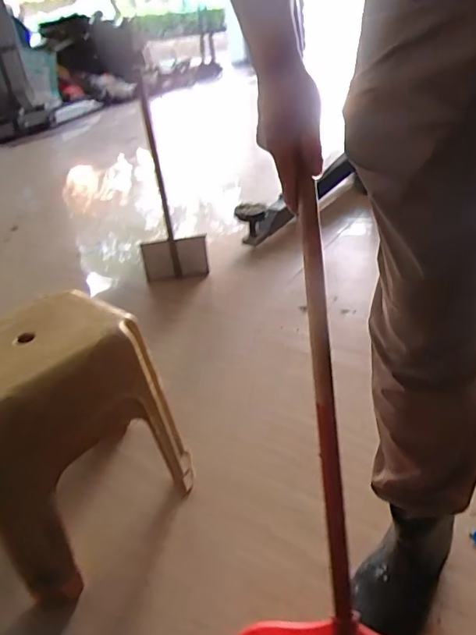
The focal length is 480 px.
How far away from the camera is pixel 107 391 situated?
2.172 ft

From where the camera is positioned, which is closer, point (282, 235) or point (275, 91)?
point (275, 91)

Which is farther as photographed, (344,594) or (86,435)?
(86,435)

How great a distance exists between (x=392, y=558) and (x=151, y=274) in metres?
1.120

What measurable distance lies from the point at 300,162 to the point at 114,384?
0.387 metres

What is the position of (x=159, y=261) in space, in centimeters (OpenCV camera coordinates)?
(-25.6, -18.2, 155.7)

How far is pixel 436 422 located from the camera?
572 mm

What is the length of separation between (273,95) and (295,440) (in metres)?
0.753

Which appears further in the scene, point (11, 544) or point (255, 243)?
point (255, 243)

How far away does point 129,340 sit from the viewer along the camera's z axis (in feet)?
2.259

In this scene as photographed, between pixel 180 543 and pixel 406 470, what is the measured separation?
0.411 meters

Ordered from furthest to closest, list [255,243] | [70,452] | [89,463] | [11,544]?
1. [255,243]
2. [89,463]
3. [70,452]
4. [11,544]

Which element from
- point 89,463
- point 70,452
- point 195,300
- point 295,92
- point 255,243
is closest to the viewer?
point 295,92

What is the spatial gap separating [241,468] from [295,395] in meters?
0.260

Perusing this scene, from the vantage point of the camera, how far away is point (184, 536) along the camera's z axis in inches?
32.19

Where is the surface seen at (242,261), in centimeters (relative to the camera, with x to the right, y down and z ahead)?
(1.5, -19.4, 166.0)

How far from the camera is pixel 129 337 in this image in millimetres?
692

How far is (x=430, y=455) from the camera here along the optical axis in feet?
1.943

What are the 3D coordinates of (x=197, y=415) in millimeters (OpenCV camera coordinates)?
(-87, 208, 1016)

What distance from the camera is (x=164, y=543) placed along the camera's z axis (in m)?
0.786

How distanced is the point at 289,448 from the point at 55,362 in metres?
0.578

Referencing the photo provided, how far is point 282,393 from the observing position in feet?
3.783

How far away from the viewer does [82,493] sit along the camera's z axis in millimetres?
846
